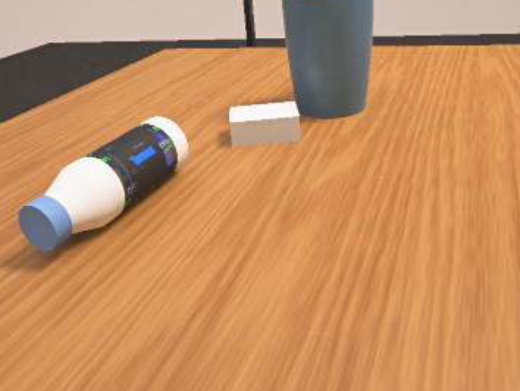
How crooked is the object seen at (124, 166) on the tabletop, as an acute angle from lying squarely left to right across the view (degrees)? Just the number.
66
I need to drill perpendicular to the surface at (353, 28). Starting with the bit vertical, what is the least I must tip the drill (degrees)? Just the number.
88
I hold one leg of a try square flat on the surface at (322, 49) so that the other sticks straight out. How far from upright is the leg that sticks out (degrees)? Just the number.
87
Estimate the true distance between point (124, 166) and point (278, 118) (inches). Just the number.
6.0
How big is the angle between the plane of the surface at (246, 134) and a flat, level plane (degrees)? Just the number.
90
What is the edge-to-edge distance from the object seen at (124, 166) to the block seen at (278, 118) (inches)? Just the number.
2.2
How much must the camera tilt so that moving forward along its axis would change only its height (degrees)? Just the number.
63
